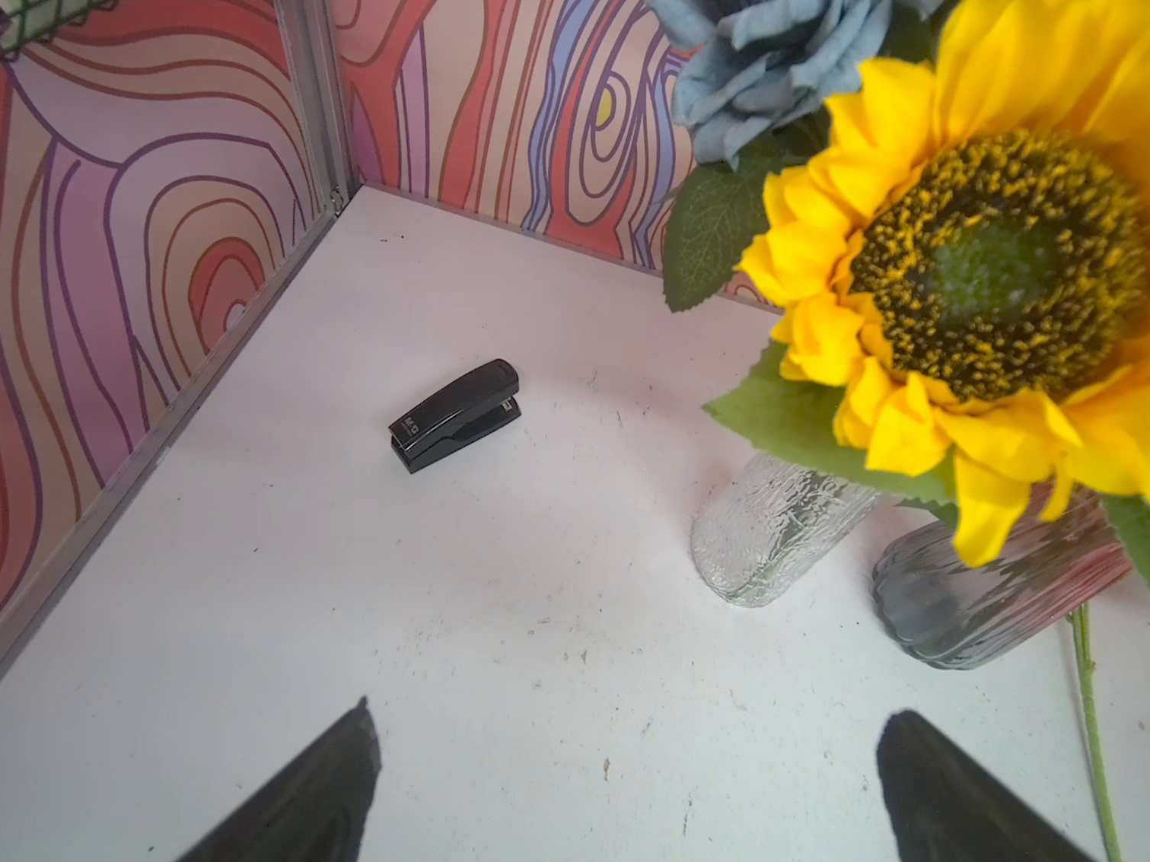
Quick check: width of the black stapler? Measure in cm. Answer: I'd estimate 4.6 centimeters.
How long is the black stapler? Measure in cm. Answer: About 10.1 centimeters, I think.
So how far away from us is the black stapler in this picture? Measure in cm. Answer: The black stapler sits about 38.3 centimeters away.
